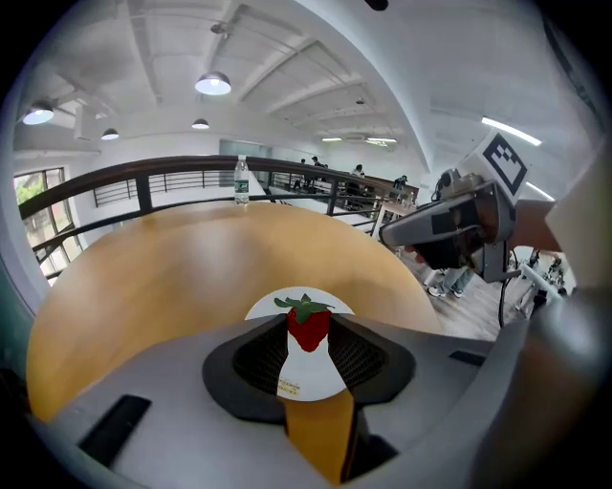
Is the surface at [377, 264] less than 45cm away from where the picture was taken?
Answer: yes
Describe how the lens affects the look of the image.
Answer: Wide fisheye distortion with dark corners
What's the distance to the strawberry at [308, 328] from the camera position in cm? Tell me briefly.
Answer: Roughly 9.3cm from the viewpoint.
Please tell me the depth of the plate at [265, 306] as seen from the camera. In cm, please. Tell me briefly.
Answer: Maybe 18.9cm.
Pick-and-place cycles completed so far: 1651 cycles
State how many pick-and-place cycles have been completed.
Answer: 1651 pick-and-place cycles have been completed.
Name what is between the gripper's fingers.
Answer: A red strawberry with green leaves
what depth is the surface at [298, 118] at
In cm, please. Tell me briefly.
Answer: It's 487.6cm away.
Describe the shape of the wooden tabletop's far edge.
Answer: The far edge of the tabletop is curved and rounded.
